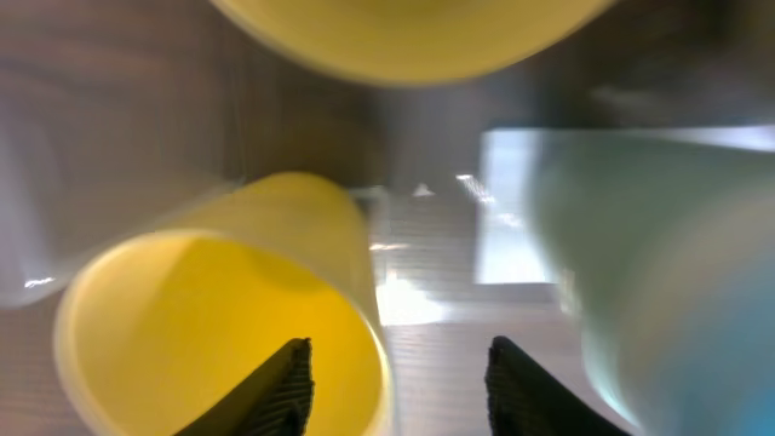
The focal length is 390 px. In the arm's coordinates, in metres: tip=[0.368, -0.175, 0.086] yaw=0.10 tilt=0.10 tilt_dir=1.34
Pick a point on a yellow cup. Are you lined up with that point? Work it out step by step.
Yellow cup: at (154, 376)
Going straight down, the gripper lands at: (382, 224)
Offset right in the image: about -0.067 m
Offset up in the image: about -0.019 m
Image right, in the arm's axes = (cos(yaw), sin(yaw)) = (cos(0.10), sin(0.10)) = (0.995, 0.100)
Image up, in the arm's axes = (-sin(yaw), cos(yaw)) = (-0.100, 0.995)
Move = offset right * image right + offset up * image up = -0.067 * (0.995, 0.100) + (-0.019) * (-0.100, 0.995) = (-0.065, -0.026) m
New position = tip + move = (0.368, -0.175) + (-0.065, -0.026) = (0.303, -0.201) m
Distance to move = sqrt((-0.065)^2 + (-0.026)^2) = 0.070 m
Lined up (within 0.02 m)? 0.070 >= 0.02, so no
